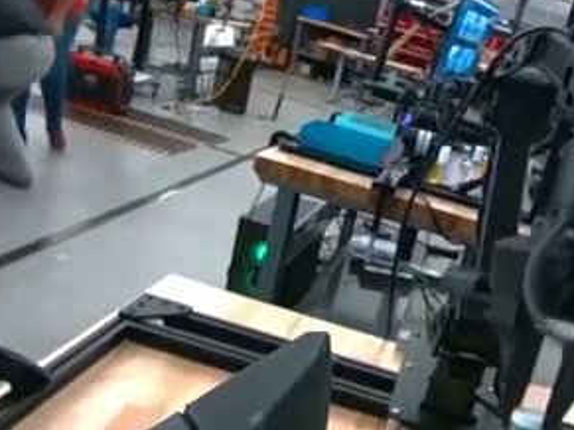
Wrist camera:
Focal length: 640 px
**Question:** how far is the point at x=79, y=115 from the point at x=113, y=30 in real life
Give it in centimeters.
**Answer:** ~86.5 centimeters

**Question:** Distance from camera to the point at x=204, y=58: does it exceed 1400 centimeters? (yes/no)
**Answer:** No

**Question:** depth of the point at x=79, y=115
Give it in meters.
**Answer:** ~5.367 meters

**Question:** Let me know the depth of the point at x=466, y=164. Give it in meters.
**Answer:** ~1.737 meters

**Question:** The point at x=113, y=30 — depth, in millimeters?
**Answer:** ~5754 millimeters

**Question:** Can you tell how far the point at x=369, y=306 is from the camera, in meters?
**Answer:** ~2.749 meters

